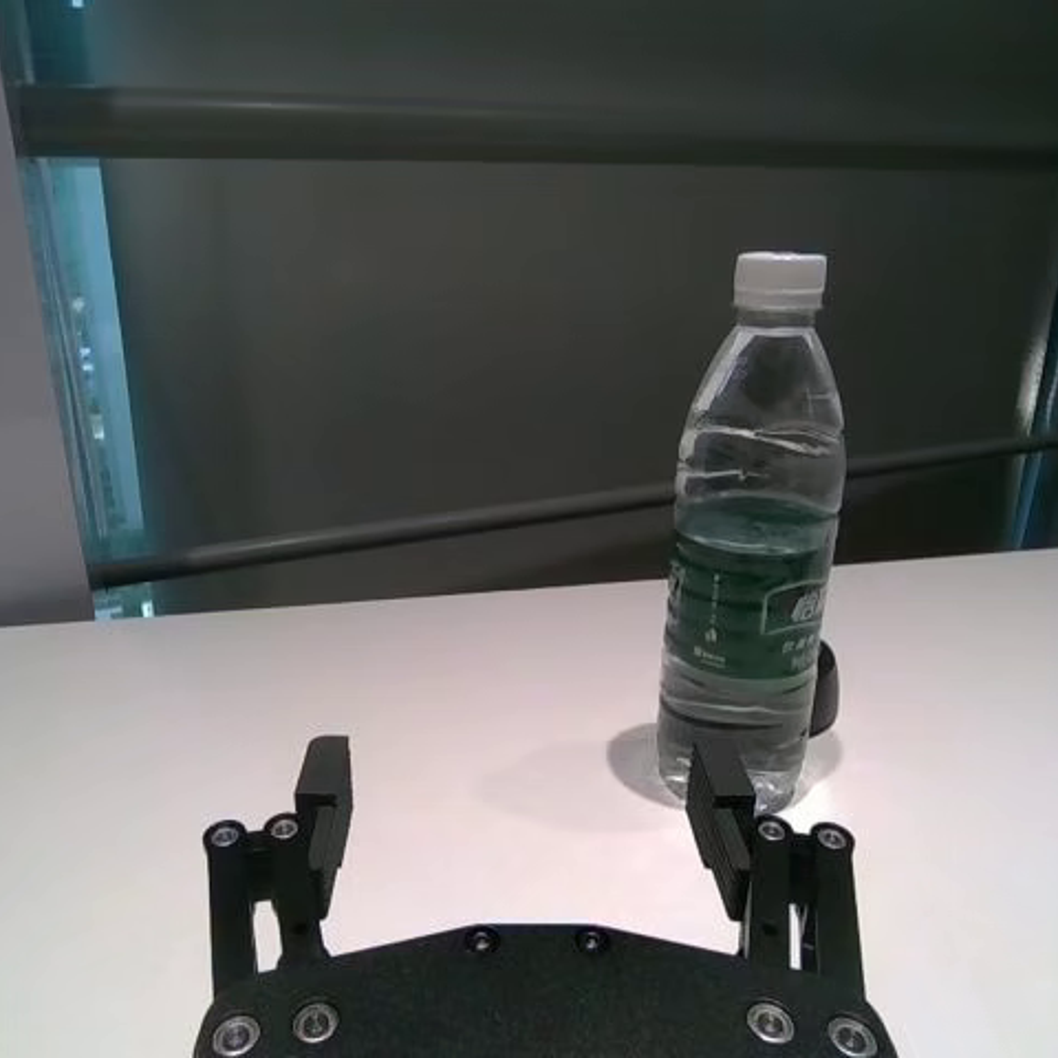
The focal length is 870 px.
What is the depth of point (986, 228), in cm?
113.2
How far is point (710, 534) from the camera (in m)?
0.324
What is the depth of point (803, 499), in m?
0.309
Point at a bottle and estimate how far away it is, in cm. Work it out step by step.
Pixel: (759, 483)
Edges: (675, 517), (834, 540)
Span in the image = sqrt((834 - 675)^2 + (540 - 517)^2) = 161 px
Physical span ≈ 5.9 cm
Distance from the camera = focal length * physical span / span in the image = 870 * 5.9 / 161 = 31.9 cm
